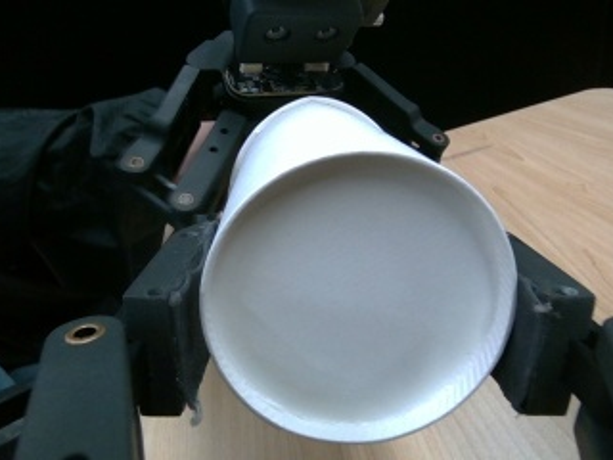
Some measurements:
Operator: Tell me the depth offset from the spot at (431, 171) to the spot at (205, 142).
(1) 0.083 meters (2) 0.126 meters
Robot: (1) 0.083 meters
Operator: What is the distance between the spot at (90, 158) and the spot at (600, 296), measured point to point?
(1) 0.532 meters (2) 0.367 meters
Robot: (2) 0.367 meters
Operator: What's the distance to the spot at (441, 267) from the camera position?
(1) 0.043 meters (2) 0.024 meters (3) 0.076 meters
Robot: (3) 0.076 meters
